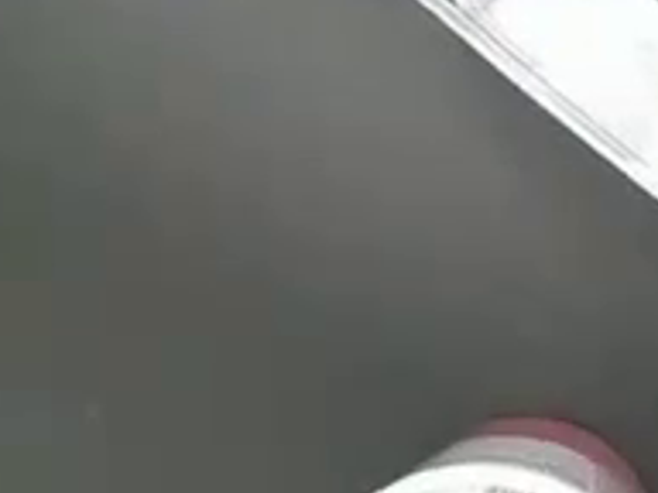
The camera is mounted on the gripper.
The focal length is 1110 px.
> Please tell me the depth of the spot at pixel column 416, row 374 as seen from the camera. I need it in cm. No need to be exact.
30 centimeters
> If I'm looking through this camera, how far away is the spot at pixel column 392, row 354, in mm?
304 millimeters
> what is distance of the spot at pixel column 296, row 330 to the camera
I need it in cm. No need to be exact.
31 centimeters
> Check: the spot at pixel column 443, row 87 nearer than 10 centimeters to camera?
no
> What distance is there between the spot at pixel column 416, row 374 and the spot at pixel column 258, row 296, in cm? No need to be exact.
5 centimeters
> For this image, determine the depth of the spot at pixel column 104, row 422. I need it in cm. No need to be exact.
33 centimeters
